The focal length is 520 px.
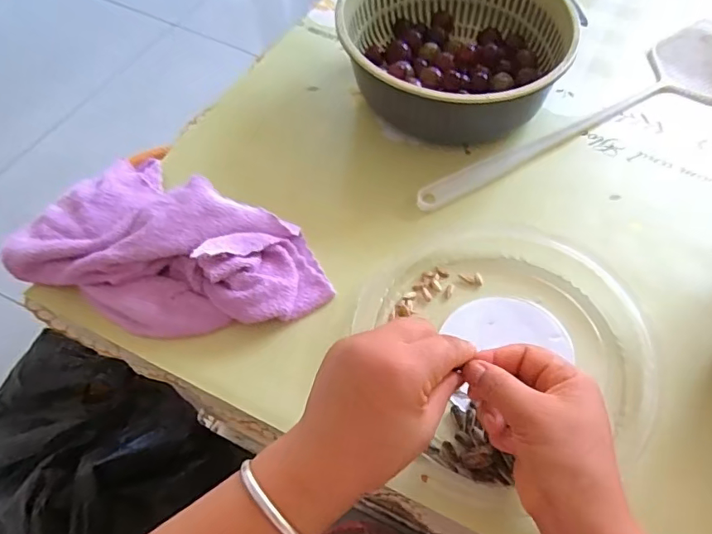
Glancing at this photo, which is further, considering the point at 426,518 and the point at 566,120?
the point at 566,120

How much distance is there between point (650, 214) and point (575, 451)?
30.4 cm

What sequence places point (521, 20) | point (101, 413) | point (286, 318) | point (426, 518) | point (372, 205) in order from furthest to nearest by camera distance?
point (101, 413) > point (521, 20) > point (372, 205) > point (286, 318) > point (426, 518)

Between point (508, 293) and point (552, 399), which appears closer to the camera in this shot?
point (552, 399)

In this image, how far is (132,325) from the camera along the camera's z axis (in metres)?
0.425

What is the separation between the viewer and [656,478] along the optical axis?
33.4 centimetres

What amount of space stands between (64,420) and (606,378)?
2.125 feet

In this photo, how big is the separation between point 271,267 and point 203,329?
71 mm

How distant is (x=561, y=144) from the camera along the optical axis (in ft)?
1.697

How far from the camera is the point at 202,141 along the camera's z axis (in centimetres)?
52.6

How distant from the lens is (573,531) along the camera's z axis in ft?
0.818

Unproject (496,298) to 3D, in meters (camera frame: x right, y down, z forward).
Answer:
(0.118, 0.026, 0.422)

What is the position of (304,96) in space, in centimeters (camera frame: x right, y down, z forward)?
(-4.9, -17.1, 56.6)

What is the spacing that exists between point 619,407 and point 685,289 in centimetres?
12.9

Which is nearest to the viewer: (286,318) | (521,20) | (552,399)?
(552,399)

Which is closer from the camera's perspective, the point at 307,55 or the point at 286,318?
the point at 286,318

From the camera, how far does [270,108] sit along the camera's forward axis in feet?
1.791

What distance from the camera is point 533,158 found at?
0.501 meters

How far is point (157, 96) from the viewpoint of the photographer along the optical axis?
1595mm

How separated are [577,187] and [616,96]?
0.148m

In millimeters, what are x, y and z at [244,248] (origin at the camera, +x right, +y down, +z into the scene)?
(-84, -12, 423)

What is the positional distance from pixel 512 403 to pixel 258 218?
9.87 inches

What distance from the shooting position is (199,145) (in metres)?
0.524
